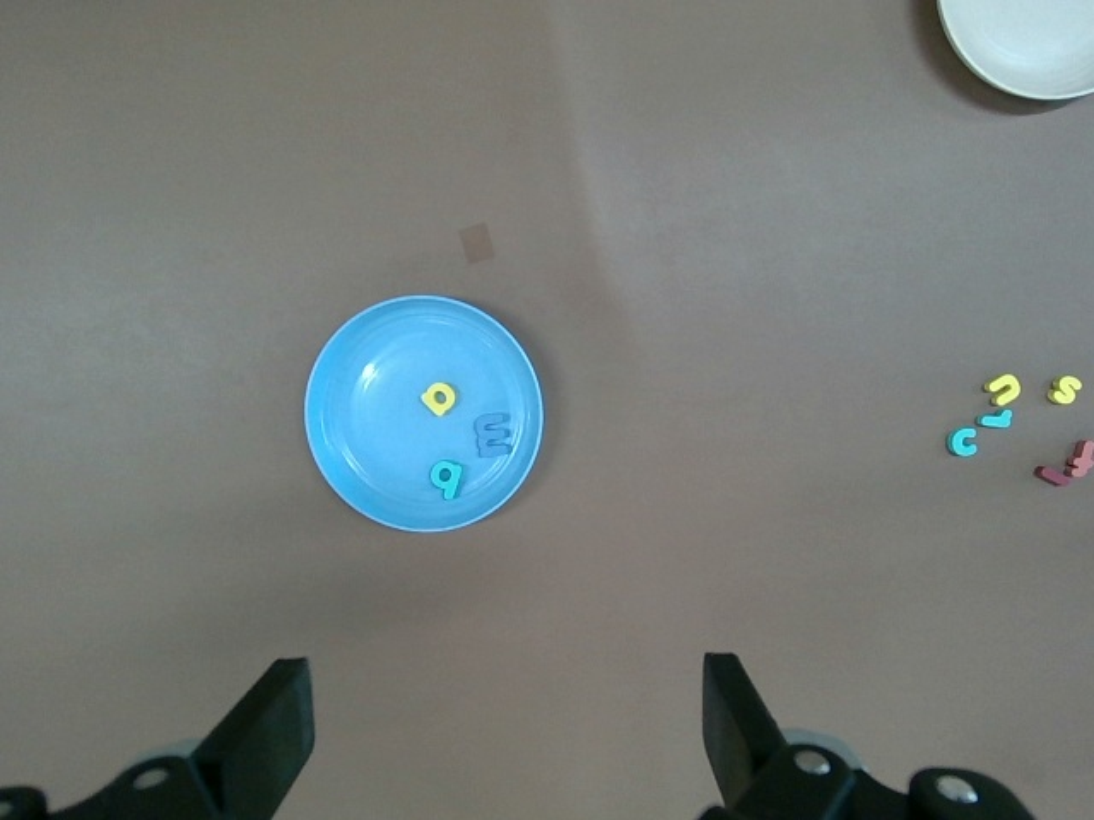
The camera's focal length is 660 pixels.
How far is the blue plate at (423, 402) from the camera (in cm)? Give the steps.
Real size ≈ 19.7 cm
Edges: (305, 413), (542, 413)
Size in the image = 542 − 305 = 237 px
Depth = focal length × real size ÷ size in the image = 660 × 19.7 ÷ 237 = 54.9 cm
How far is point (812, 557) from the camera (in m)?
0.59
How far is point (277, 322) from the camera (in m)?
0.56
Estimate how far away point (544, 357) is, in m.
0.57
